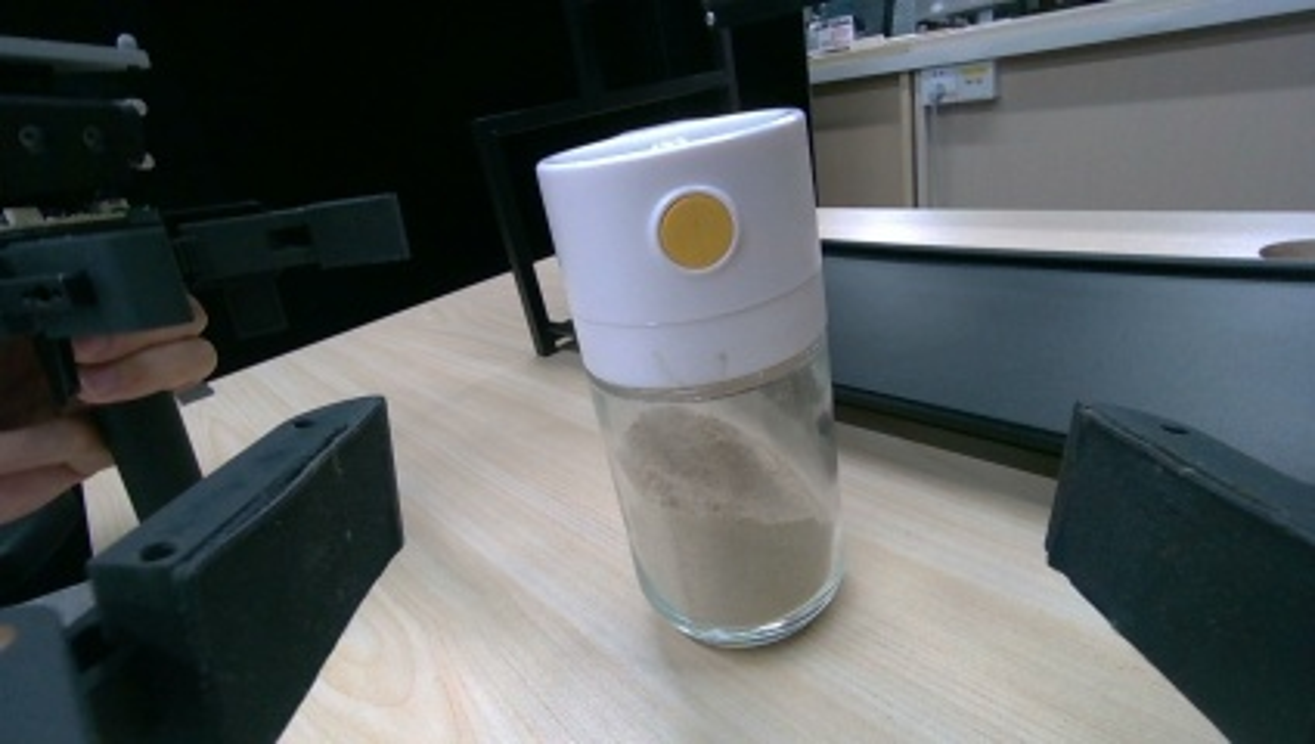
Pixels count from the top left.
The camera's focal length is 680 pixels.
<question>Measure the width of the round yellow button at x=696, y=227 from the image.</question>
<answer>0.6 inches</answer>
